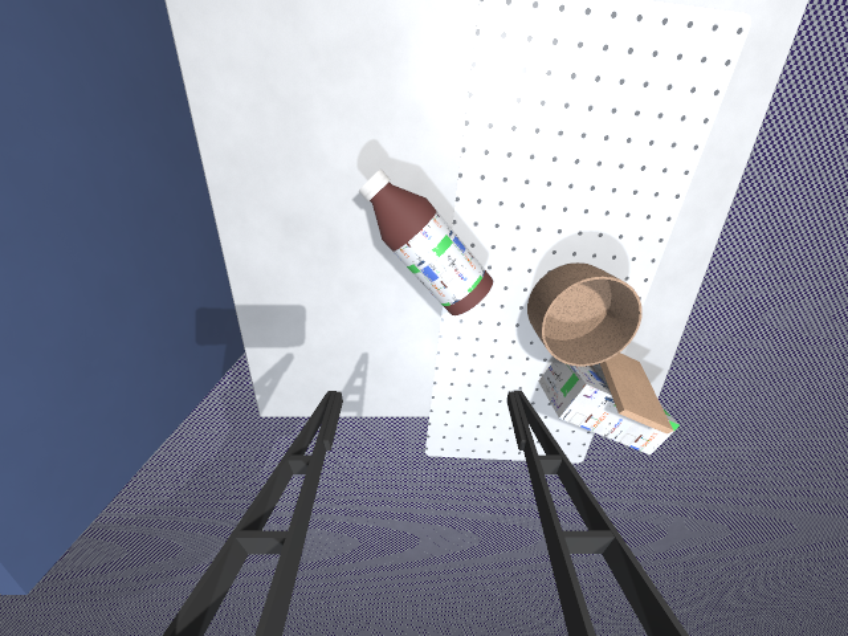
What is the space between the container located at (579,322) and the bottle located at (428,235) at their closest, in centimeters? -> 6 centimetres
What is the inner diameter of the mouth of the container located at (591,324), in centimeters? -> 10 centimetres
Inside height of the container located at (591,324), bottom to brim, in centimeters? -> 5 centimetres
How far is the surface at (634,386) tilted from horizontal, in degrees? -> 72°
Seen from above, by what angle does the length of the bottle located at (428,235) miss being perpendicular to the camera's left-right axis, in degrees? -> 38°
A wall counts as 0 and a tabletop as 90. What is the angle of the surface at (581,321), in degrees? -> 90°
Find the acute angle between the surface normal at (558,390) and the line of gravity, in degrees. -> 90°
